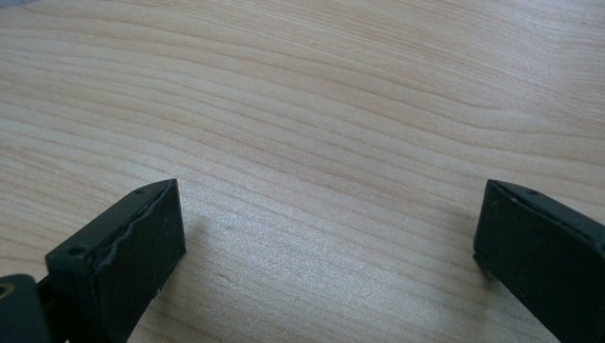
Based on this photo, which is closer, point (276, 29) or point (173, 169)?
point (173, 169)

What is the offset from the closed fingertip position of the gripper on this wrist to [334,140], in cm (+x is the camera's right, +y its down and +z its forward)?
(0.3, -1.8, 0.0)

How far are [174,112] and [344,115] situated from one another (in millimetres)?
65

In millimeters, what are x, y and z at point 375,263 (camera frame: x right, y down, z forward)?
(22, 28, 93)

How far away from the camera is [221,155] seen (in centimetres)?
11.0

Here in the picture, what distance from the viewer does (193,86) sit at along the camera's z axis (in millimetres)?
125

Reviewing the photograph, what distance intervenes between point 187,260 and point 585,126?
0.488 ft

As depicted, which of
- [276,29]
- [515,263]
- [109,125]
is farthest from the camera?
[276,29]

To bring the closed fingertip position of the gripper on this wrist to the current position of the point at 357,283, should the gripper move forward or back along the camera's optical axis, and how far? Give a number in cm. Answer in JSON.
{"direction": "back", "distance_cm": 2.2}

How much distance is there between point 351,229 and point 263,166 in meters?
0.037

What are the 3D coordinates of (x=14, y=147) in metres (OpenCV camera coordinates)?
(-0.104, -0.008, 0.112)

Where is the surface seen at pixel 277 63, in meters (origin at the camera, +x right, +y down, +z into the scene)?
(-0.010, -0.045, 0.130)

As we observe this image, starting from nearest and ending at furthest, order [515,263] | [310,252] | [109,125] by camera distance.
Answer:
[515,263] < [310,252] < [109,125]

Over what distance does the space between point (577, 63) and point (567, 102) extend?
24 mm

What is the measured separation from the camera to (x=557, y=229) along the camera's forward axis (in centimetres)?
6.1

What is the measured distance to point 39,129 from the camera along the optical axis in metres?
0.115

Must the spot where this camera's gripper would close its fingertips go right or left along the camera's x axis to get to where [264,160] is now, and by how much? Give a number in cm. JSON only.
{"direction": "left", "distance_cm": 2.2}

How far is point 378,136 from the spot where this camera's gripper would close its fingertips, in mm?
27

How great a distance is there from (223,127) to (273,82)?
28 mm

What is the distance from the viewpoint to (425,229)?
9.8 centimetres

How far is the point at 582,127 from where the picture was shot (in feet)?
0.377

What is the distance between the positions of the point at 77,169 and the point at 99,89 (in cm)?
3.6

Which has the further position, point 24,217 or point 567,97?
point 567,97

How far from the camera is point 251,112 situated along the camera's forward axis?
119 mm

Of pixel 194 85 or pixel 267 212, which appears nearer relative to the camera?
pixel 267 212

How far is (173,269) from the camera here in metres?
0.087

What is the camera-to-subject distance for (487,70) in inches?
5.03
